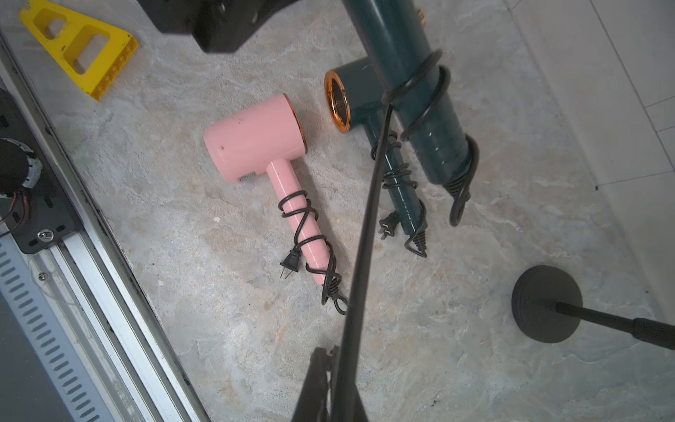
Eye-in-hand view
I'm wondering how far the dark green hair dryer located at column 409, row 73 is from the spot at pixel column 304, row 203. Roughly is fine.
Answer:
193 millimetres.
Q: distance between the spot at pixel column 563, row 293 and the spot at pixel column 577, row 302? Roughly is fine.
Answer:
29 millimetres.
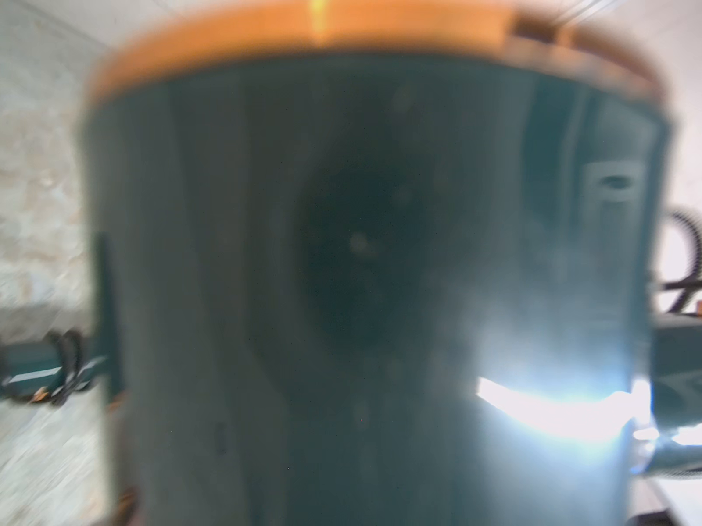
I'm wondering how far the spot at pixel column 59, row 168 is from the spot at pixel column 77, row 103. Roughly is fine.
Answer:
78 millimetres.
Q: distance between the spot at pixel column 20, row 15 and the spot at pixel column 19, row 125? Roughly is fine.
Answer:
116 millimetres.
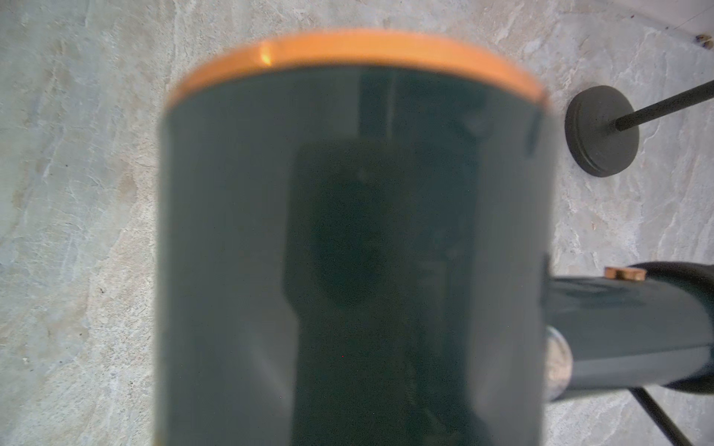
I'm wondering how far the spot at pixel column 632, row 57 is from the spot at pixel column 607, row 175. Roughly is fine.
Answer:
182 millimetres.
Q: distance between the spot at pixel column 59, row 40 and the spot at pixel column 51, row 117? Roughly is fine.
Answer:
60 millimetres.
